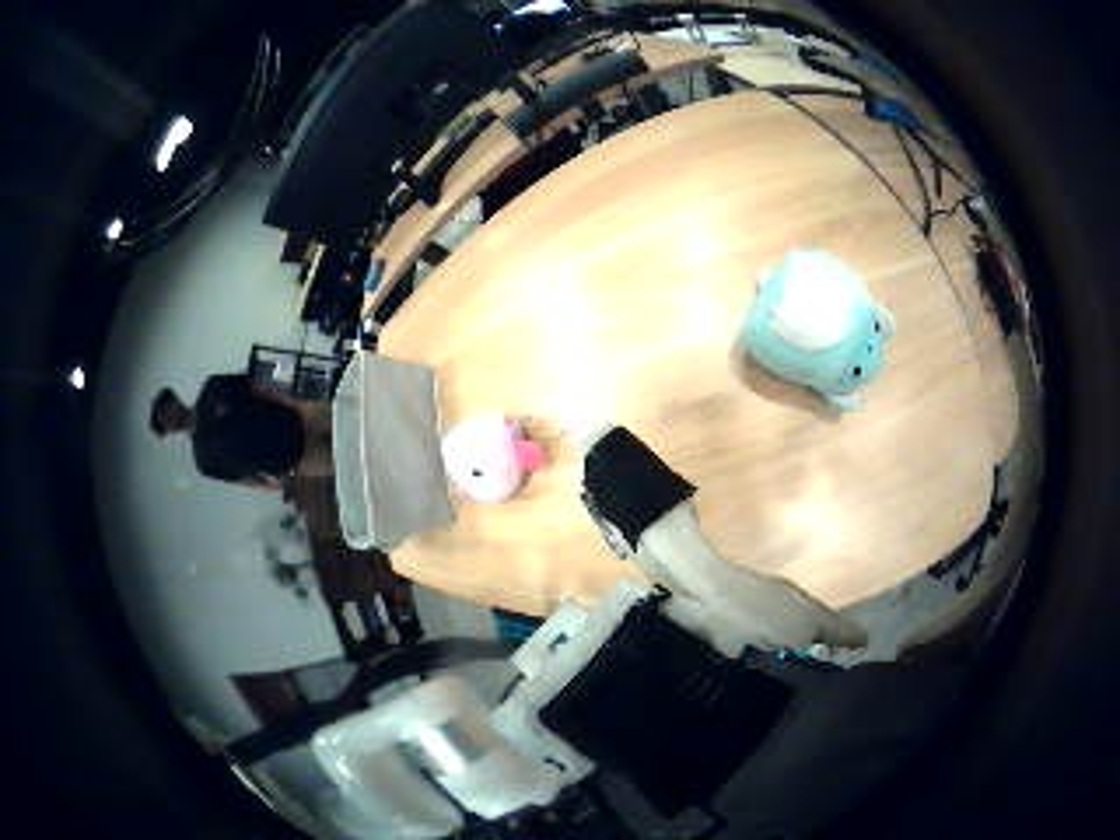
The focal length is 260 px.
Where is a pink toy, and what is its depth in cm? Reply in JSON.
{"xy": [491, 456], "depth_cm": 30.3}
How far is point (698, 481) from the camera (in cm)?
24.5
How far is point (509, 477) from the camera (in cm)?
31.3
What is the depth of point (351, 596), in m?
1.488
